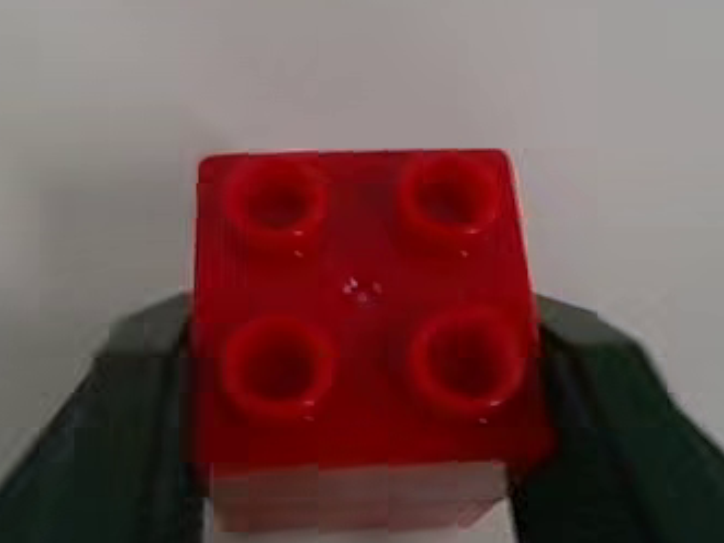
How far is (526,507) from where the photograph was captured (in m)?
0.08

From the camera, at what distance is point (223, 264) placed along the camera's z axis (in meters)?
0.08

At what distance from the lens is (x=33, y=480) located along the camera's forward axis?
0.06m

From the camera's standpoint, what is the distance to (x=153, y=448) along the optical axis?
0.212 ft

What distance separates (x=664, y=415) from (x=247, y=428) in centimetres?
3.5

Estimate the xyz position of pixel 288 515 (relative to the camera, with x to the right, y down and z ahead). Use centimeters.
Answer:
(-0.8, 2.6, 9.3)

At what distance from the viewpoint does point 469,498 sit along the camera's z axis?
0.299 ft

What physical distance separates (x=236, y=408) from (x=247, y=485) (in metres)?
0.01

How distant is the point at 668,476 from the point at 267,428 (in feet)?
0.11

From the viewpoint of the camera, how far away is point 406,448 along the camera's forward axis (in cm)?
7.6

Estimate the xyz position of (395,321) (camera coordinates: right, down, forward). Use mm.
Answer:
(3, 5, 80)

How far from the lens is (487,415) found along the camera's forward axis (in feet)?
0.25

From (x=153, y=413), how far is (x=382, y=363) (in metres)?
0.02

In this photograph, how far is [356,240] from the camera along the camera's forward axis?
8.3 centimetres

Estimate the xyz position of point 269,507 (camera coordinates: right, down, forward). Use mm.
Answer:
(-10, 25, 92)

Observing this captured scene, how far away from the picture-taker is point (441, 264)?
0.08 metres

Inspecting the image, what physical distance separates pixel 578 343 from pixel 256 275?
0.098 feet
